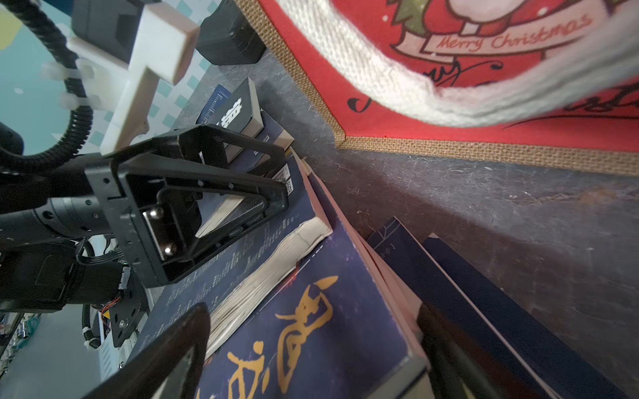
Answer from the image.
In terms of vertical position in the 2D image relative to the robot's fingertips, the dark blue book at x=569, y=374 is further down.
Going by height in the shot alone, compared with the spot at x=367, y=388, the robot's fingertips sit higher.
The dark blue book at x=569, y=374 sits 127 millimetres from the gripper's fingertips.
